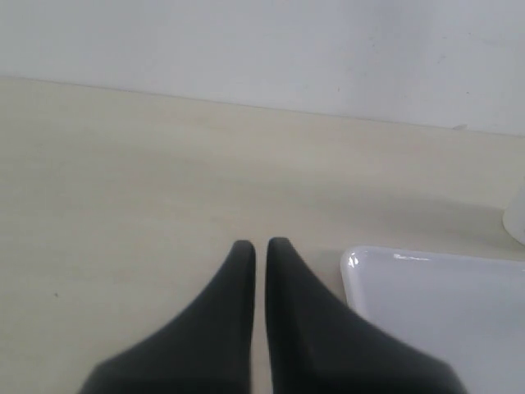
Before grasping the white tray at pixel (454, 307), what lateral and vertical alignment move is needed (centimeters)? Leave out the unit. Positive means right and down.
[+16.8, +15.9]
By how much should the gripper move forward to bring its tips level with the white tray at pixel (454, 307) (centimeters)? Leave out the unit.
19.4
